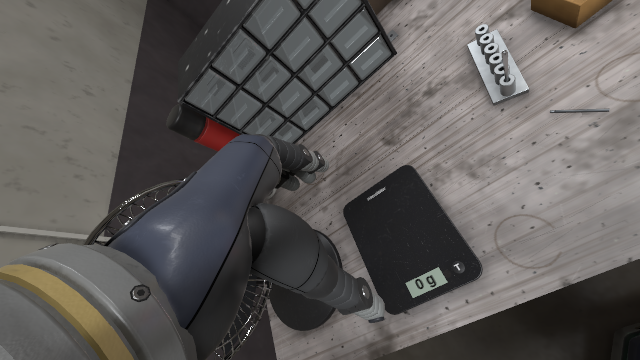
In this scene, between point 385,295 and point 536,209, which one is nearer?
point 536,209

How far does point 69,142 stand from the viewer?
46.18 inches

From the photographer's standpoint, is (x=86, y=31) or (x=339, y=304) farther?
(x=86, y=31)

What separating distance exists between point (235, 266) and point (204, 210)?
0.020 metres

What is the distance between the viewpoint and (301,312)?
20.20 inches

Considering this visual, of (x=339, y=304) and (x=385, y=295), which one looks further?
(x=385, y=295)

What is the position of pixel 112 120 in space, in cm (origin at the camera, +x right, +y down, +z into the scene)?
(-115.9, -33.2, 141.7)

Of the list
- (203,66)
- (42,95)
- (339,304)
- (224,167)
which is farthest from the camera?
(42,95)

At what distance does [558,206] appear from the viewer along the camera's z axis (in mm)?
346

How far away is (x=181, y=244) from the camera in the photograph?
7.1 centimetres

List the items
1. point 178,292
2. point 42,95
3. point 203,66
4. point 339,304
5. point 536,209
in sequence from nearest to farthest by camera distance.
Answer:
point 178,292
point 339,304
point 536,209
point 203,66
point 42,95

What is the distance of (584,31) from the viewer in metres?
0.387

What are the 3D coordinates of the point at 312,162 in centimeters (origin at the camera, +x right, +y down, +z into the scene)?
(-0.6, -1.3, 19.1)

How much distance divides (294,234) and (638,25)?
1.862ft

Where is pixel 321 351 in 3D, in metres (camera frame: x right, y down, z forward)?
(0.003, 0.330, 0.488)

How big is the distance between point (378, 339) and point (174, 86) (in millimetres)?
2279

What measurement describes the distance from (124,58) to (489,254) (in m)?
2.362

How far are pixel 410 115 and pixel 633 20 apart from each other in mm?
317

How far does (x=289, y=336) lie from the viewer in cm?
54.2

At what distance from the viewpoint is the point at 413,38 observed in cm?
58.0

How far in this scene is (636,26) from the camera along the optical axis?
0.353 m

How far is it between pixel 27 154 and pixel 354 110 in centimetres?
132.7

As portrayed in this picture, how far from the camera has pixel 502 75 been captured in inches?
15.95
